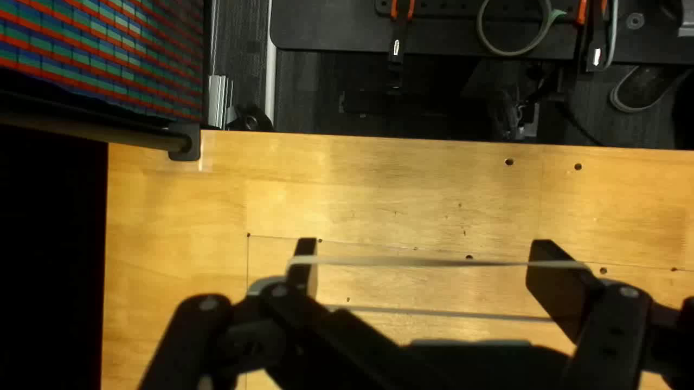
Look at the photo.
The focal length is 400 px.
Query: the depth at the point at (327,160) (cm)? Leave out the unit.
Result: 54.5
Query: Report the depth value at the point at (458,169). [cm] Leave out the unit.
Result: 51.6
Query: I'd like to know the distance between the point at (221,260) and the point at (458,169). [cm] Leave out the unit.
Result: 35.6
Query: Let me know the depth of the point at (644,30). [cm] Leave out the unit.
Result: 47.4
